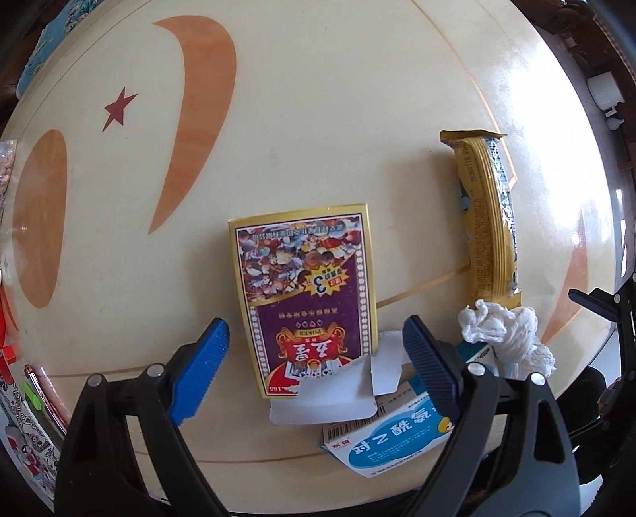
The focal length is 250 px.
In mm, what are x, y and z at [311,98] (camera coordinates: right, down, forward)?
(-4, -86, 114)

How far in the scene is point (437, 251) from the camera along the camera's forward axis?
12.3 centimetres

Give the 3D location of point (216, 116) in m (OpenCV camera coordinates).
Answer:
(-0.058, -0.079, 0.115)

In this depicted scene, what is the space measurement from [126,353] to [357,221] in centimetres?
18.2

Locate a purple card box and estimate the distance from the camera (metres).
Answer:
[306, 294], 0.102 metres

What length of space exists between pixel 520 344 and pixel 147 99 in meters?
0.279

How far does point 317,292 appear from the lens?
102 millimetres

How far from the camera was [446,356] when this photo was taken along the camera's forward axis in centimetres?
7.7

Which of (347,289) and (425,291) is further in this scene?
(425,291)

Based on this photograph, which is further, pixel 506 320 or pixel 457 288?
pixel 457 288

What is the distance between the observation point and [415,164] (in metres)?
0.118

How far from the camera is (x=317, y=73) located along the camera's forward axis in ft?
0.370

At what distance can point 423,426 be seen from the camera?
0.108 meters

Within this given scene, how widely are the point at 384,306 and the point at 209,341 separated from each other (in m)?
0.088

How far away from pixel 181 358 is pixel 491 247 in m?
0.149

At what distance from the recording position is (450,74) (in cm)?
11.2

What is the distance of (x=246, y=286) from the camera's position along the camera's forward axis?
0.102 metres
